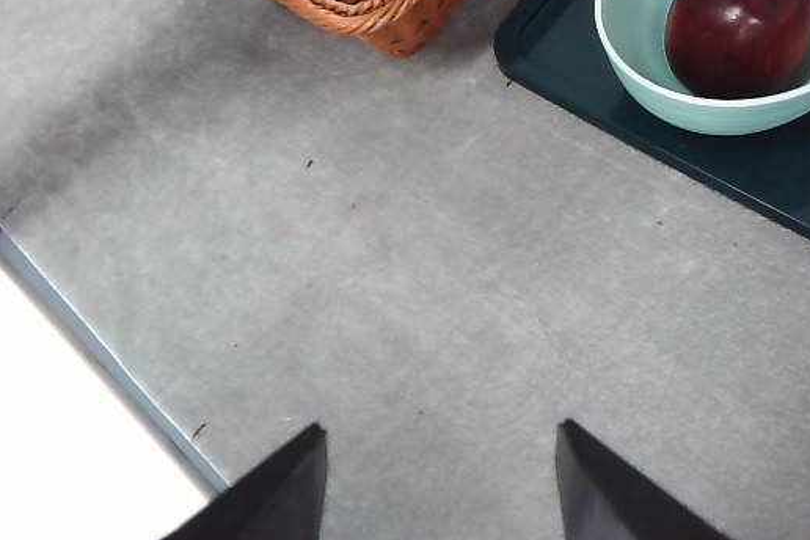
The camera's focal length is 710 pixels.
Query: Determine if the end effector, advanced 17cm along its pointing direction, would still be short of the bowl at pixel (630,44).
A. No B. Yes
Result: B
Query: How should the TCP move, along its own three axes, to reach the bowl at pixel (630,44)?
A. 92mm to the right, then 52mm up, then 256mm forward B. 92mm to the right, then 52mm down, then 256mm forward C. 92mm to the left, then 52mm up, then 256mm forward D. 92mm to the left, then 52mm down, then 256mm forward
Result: A
